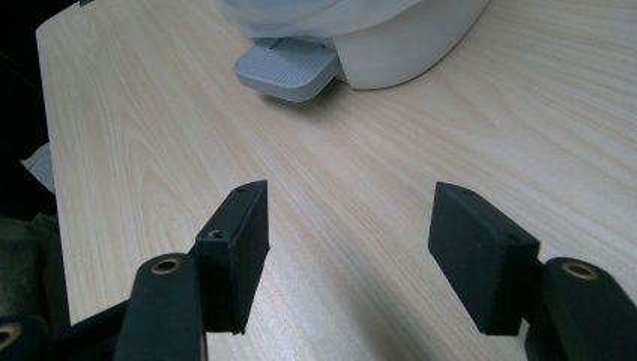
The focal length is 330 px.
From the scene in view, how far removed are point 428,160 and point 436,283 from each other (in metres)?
0.061

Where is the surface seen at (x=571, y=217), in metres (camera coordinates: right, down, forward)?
(0.102, 0.014, 0.130)

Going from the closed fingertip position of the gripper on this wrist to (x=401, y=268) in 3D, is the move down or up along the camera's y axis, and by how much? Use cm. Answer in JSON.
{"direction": "down", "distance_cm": 2.9}

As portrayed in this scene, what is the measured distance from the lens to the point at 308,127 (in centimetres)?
20.0

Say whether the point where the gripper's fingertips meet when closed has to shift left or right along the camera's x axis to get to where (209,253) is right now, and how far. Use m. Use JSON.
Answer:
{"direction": "left", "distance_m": 0.032}

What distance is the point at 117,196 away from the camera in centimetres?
21.9

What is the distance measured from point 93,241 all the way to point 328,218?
0.499ft

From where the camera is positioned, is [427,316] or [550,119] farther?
[550,119]

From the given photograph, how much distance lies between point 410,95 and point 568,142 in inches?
3.15

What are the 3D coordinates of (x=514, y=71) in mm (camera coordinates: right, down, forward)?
(107, -60, 176)

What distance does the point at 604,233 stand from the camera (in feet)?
0.405

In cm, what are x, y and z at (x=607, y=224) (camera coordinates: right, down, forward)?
(11.2, 1.7, 12.5)

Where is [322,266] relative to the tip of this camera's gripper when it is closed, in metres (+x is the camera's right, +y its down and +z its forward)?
(-0.007, 0.031, 0.038)

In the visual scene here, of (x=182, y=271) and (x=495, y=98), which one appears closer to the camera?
(x=182, y=271)

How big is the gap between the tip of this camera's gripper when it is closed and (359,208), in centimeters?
5.0

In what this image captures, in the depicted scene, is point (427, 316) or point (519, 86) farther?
point (519, 86)

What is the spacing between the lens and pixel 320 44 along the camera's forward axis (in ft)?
0.630

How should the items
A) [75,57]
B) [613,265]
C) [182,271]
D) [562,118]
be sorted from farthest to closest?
1. [75,57]
2. [562,118]
3. [613,265]
4. [182,271]

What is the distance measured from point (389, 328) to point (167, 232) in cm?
13.3

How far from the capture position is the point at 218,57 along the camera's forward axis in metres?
0.275

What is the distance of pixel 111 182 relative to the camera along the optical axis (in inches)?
8.99

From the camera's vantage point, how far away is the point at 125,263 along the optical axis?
18.5 cm

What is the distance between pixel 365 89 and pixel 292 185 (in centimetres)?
7.6

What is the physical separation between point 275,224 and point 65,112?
0.886 ft

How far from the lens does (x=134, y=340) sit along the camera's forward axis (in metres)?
0.049

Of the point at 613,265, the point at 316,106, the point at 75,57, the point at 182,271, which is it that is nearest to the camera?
the point at 182,271

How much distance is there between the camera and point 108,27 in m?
0.386
